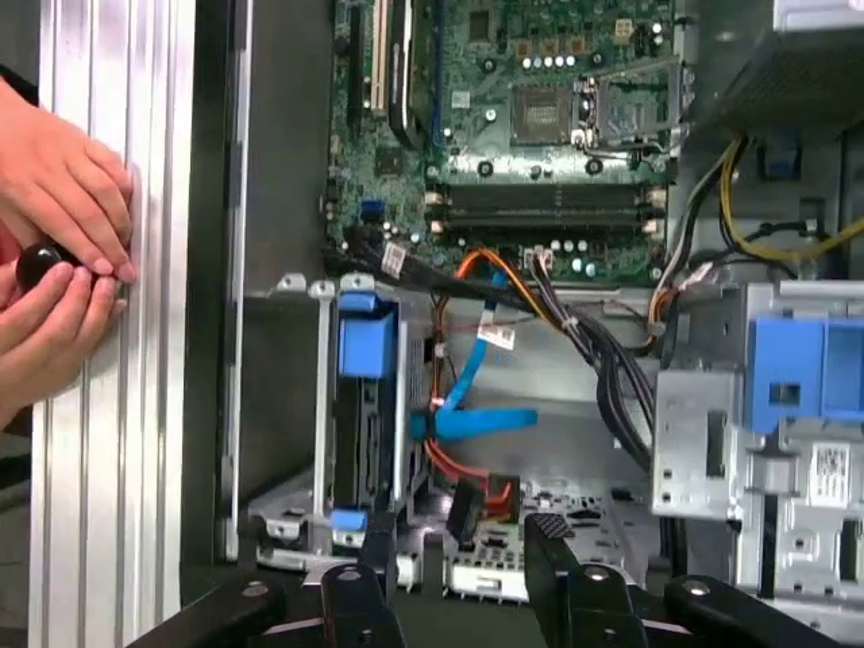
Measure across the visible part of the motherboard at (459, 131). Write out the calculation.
True span ≈ 24.4 cm
Edge pixels: (332, 123), (669, 145)
Span in the image = √((669 − 332)² + (145 − 123)²) = 338 px
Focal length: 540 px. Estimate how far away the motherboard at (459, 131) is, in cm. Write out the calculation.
Depth = focal length × true span ÷ span in the image = 540 × 24.4 ÷ 338 = 39.0 cm
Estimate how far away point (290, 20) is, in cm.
32.2
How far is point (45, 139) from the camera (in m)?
0.44
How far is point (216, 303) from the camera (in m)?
0.26
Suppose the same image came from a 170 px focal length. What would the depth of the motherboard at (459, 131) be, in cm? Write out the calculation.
Depth = focal length × true span ÷ span in the image = 170 × 24.4 ÷ 338 = 12.3 cm
